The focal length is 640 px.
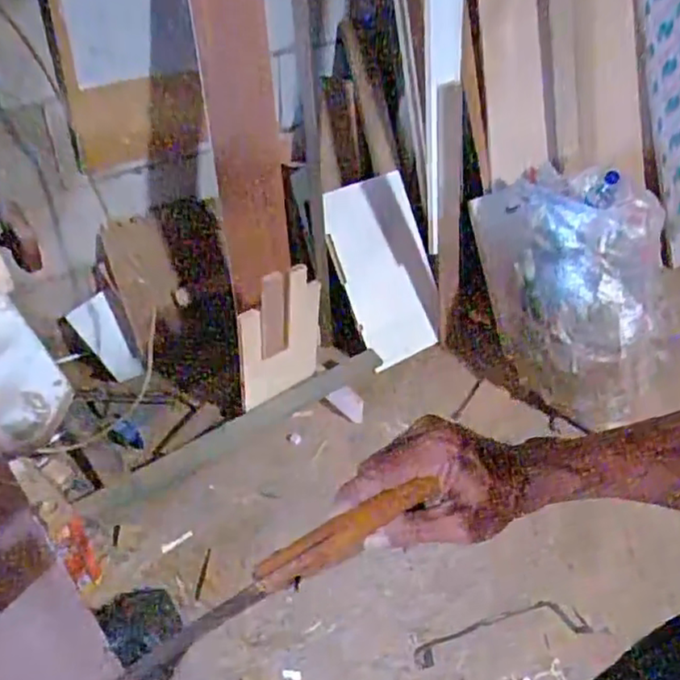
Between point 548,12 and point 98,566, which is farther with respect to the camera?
point 548,12

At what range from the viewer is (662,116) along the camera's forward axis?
2.152 metres

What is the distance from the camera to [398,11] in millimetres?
1542

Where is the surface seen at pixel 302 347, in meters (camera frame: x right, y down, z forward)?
(-0.094, 0.020, 1.621)

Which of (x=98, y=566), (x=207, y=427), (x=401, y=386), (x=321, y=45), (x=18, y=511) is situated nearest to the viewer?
(x=18, y=511)

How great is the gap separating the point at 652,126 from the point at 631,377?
970 millimetres

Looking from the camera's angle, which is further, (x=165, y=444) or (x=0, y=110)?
(x=165, y=444)

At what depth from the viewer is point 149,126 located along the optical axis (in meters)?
1.462

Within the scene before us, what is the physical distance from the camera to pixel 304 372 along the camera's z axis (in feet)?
5.452

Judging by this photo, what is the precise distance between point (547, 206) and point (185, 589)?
1240 mm

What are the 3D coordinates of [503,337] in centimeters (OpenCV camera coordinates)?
(44.8, -0.6, 172.8)

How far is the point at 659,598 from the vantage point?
1269 millimetres

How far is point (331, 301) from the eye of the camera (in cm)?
162.3

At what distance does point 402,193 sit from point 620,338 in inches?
29.07

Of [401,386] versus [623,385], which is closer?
[623,385]

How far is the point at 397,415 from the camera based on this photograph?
1722mm

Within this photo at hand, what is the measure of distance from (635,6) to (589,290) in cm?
111.9

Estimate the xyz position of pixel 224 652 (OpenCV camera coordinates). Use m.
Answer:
(-0.215, 0.583, 1.184)

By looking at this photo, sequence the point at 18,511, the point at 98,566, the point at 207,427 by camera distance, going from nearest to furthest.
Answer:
the point at 18,511, the point at 98,566, the point at 207,427

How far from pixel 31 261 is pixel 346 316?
0.903m

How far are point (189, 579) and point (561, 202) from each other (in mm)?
1281

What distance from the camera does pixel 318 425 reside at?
5.337 feet

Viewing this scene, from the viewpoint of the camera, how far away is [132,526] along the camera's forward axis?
56.69 inches
